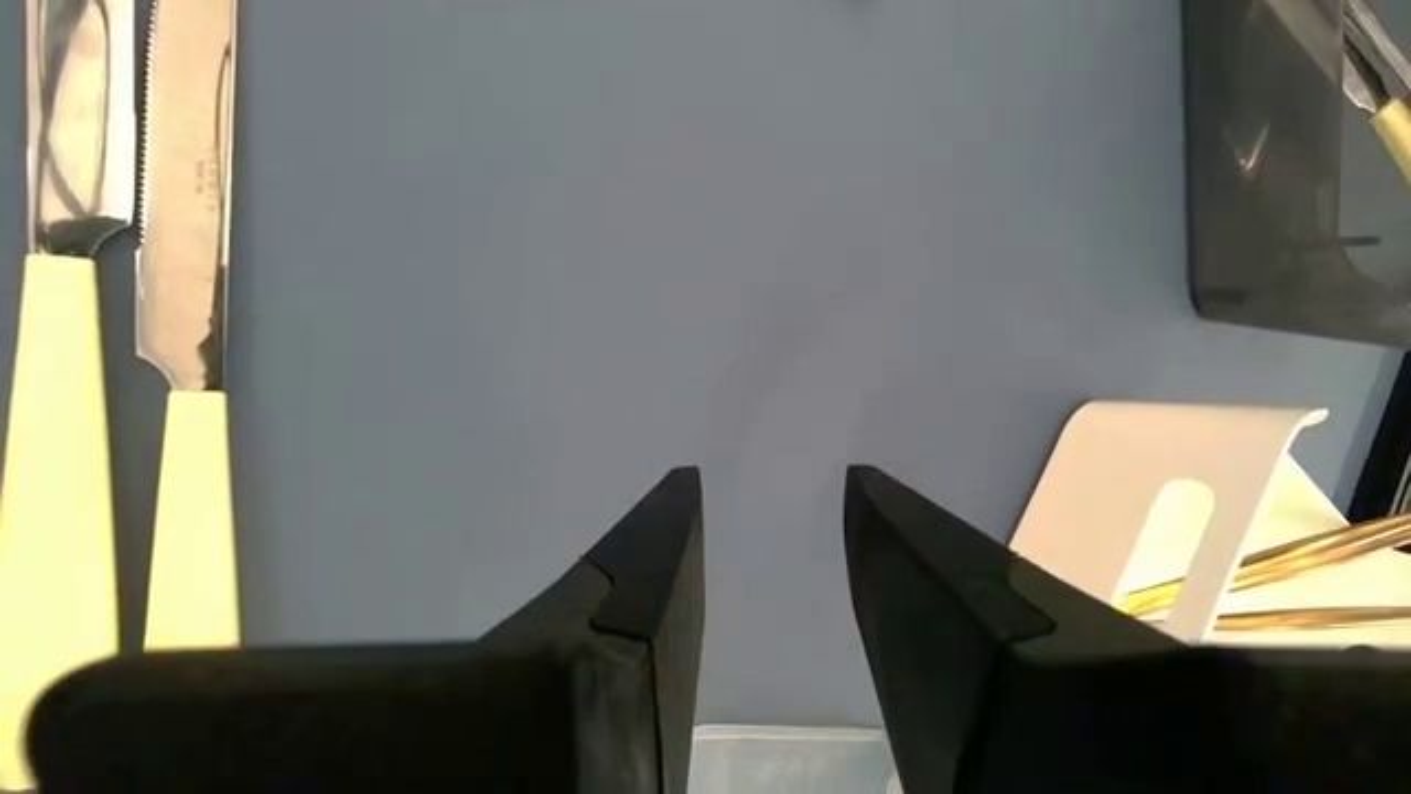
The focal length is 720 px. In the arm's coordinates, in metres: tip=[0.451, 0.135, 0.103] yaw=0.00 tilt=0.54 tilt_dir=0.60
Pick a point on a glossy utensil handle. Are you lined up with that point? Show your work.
Glossy utensil handle: pixel (192, 594)
Spot straight below the gripper: (578, 438)
Error right in the picture ≈ -0.090 m
Error up in the picture ≈ -0.028 m
Picture right, in the arm's axes = (cos(yaw), sin(yaw)) = (cos(0.00), sin(0.00)) = (1.000, 0.000)
Picture up, in the arm's axes = (-sin(yaw), cos(yaw)) = (0.000, 1.000)
Move = error right * picture right + error up * picture up = -0.090 * (1.000, 0.000) + (-0.028) * (0.000, 1.000) = (-0.090, -0.028) m
Target = tip + move = (0.451, 0.135) + (-0.090, -0.028) = (0.361, 0.107) m
Distance to move = sqrt((-0.090)^2 + (-0.028)^2) = 0.094 m
Lined up (within 0.02 m)? 0.094 >= 0.02, so no
